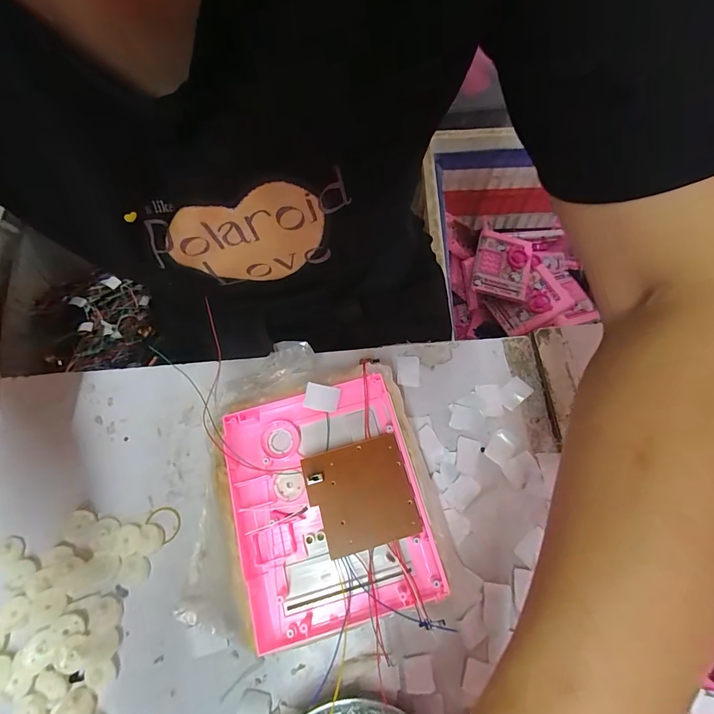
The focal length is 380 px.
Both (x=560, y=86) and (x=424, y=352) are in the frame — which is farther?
(x=424, y=352)

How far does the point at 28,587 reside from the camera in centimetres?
29.4

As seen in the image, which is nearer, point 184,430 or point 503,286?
point 184,430

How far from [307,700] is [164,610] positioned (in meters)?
0.12

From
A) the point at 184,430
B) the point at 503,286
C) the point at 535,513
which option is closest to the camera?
the point at 535,513

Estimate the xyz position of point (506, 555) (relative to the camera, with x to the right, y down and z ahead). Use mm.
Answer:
(118, 156, 297)

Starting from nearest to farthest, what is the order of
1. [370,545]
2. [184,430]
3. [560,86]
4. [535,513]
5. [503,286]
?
[560,86] → [370,545] → [535,513] → [184,430] → [503,286]

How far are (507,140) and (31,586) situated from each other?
98.4 centimetres

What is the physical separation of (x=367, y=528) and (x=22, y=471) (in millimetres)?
304

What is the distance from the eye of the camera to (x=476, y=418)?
1.101 ft

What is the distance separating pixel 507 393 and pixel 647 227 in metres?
0.20

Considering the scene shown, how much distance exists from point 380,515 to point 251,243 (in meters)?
0.21

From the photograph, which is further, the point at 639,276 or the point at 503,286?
the point at 503,286

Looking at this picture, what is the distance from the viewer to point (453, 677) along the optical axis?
0.888 feet

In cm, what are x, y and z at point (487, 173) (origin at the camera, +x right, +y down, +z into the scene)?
(30.8, -43.3, 89.3)

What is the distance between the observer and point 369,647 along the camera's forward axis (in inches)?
10.91

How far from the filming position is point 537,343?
35.2 centimetres

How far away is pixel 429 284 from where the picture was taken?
18.75 inches

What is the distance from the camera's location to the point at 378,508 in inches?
10.93

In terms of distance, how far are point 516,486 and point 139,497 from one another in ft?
1.04

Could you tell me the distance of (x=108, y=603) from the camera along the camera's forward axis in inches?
11.56

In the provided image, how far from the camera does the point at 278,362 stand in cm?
32.9

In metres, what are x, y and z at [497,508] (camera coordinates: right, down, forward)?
(0.114, 0.123, 0.308)
